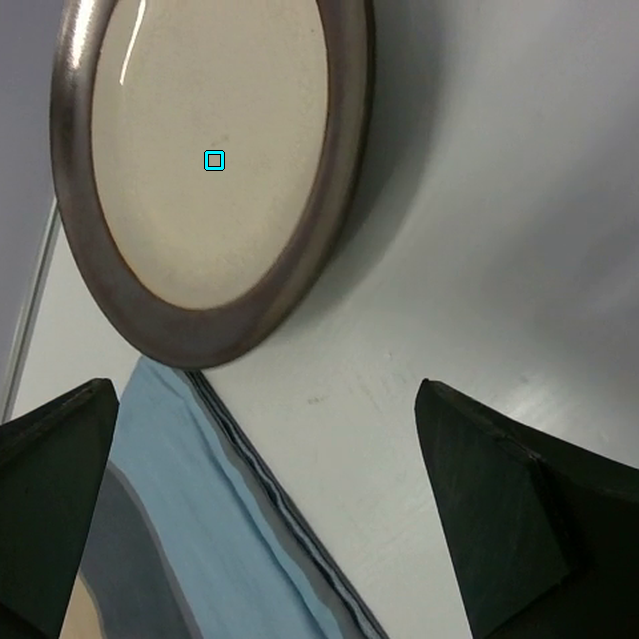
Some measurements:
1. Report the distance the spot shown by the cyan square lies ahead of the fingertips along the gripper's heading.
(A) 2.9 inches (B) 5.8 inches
(B) 5.8 inches
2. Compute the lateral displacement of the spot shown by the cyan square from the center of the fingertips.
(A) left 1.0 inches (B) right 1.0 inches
(A) left 1.0 inches
